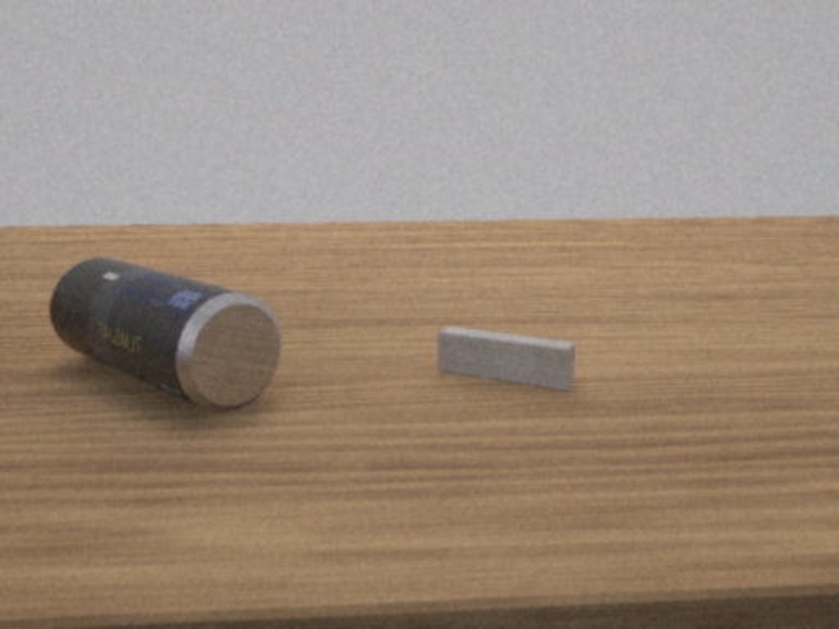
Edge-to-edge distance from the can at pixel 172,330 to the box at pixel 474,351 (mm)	80
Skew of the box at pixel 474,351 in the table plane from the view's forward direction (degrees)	63
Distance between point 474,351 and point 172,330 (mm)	144
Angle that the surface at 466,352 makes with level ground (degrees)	90
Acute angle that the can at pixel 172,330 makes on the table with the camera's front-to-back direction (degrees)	46
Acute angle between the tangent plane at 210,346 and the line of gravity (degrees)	0
